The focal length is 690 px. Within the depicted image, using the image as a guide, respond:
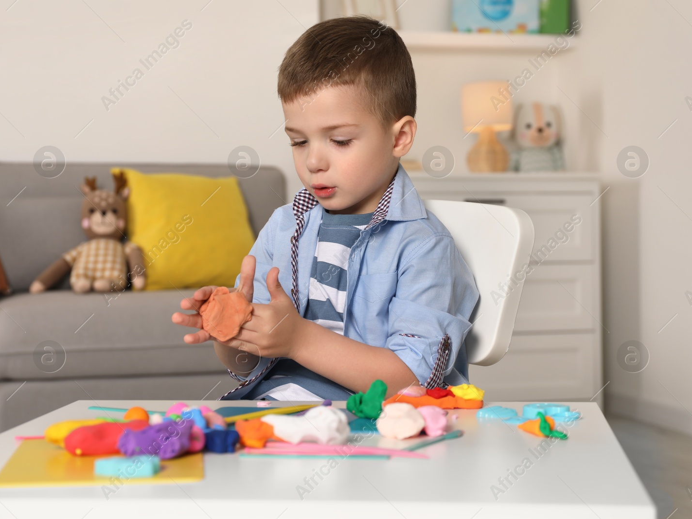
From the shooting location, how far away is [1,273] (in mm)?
1983

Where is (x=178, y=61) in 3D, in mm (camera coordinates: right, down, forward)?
(-641, -756, 2630)

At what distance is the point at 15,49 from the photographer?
250 centimetres

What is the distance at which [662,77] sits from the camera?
7.42 feet

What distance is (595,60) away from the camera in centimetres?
266

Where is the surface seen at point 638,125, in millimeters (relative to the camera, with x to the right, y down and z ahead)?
(1008, -463, 2386)

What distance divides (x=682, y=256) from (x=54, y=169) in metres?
2.11

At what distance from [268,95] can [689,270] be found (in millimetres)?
1633

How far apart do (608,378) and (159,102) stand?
78.4 inches

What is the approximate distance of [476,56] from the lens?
288 cm

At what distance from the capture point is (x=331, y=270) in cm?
93

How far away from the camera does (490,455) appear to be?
44 cm

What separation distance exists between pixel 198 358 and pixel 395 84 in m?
1.17

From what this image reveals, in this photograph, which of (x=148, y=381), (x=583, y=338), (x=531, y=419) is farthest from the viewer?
(x=583, y=338)

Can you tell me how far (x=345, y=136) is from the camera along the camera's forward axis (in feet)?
2.74

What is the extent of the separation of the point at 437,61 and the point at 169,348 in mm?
1693

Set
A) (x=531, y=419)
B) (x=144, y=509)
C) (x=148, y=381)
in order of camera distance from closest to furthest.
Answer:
1. (x=144, y=509)
2. (x=531, y=419)
3. (x=148, y=381)

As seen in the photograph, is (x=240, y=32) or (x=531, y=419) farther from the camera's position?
(x=240, y=32)

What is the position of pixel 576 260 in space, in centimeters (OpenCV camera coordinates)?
(80, 1, 241)

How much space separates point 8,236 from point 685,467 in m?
2.08

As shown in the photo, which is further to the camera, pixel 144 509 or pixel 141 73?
pixel 141 73

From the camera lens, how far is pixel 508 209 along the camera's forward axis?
841 mm

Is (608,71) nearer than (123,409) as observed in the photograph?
No
